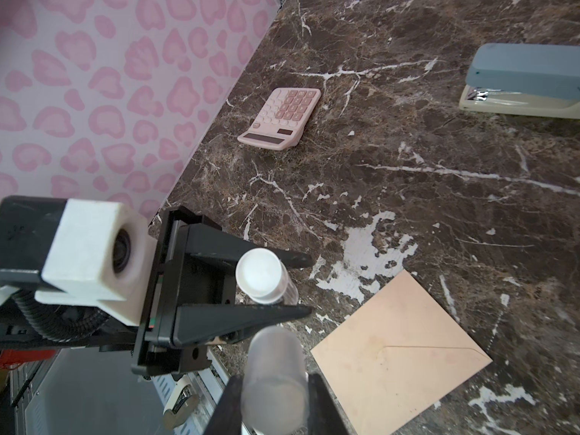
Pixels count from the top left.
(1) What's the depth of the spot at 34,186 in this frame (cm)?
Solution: Close to 50.5 cm.
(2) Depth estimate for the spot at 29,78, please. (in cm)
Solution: I'd say 44.4 cm.
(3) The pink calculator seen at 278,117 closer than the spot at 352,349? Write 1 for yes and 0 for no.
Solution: 0
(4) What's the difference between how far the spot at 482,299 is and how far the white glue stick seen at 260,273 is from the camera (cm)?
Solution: 15.9 cm.
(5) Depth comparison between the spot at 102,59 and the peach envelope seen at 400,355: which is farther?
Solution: The spot at 102,59, by depth.
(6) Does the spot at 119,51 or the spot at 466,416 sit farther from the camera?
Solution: The spot at 119,51 sits farther back.
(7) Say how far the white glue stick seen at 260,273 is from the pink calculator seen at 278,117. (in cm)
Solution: Roughly 42.1 cm.
